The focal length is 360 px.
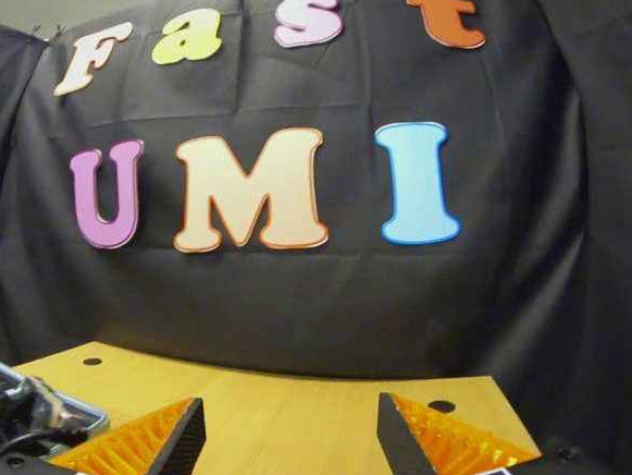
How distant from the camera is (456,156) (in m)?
0.764

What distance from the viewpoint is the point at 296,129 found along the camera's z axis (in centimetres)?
79.6

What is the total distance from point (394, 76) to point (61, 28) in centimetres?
141.0

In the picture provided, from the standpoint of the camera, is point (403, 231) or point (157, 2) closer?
point (403, 231)

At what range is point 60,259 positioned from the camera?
85.1cm

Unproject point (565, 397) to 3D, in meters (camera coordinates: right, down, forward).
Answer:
(0.736, 0.511, 0.712)

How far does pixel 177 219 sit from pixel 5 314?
0.847 m

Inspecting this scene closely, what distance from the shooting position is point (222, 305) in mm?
810

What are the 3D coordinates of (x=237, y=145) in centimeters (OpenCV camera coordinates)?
(-18.8, -25.6, 80.8)

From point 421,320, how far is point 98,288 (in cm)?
87.0

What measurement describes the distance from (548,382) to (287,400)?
729mm

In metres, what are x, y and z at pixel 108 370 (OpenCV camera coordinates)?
(-0.510, 0.375, 0.690)

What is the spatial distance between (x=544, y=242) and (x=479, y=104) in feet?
1.394

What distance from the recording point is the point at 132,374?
0.696 metres

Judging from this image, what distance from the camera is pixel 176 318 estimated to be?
0.820m

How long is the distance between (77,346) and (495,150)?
4.256 ft

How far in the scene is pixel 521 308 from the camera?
0.763 meters

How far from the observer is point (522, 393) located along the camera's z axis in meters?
0.745

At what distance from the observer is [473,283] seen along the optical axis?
75.8 cm

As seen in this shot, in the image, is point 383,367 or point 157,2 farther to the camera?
point 157,2
